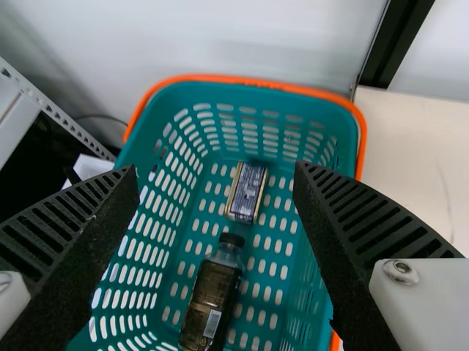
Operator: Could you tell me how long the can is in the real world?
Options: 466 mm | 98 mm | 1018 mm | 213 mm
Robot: 98 mm
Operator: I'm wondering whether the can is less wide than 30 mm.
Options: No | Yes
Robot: No
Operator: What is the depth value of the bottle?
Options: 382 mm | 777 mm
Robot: 382 mm
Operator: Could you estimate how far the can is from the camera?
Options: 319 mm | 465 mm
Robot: 465 mm
